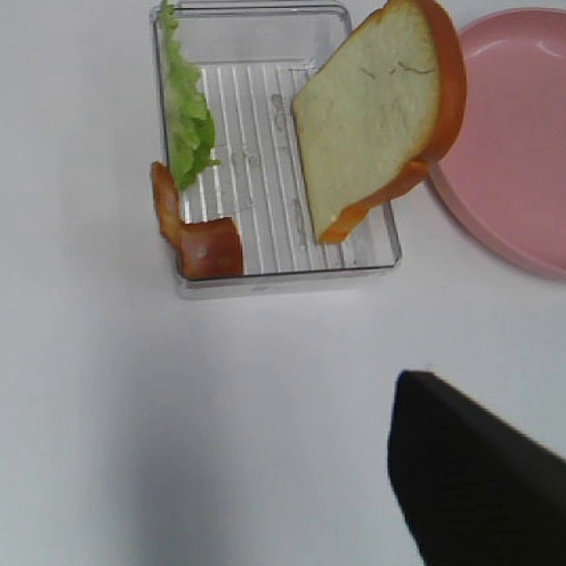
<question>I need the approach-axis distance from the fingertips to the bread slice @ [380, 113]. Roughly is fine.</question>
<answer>Approximately 11 in.</answer>
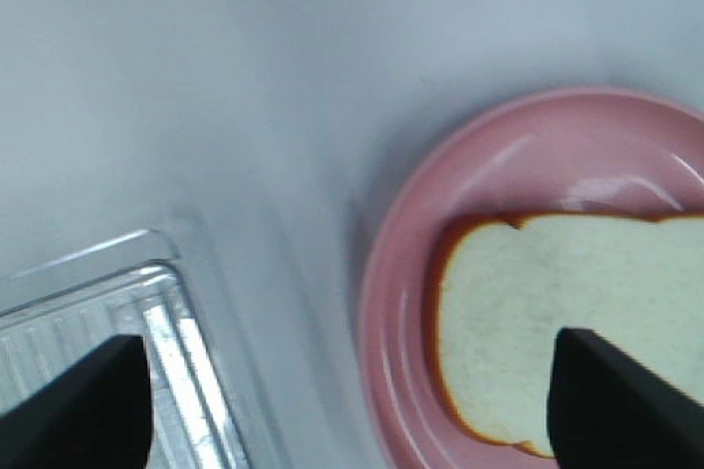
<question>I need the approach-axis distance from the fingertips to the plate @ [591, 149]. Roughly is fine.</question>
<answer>Approximately 7 in.</answer>
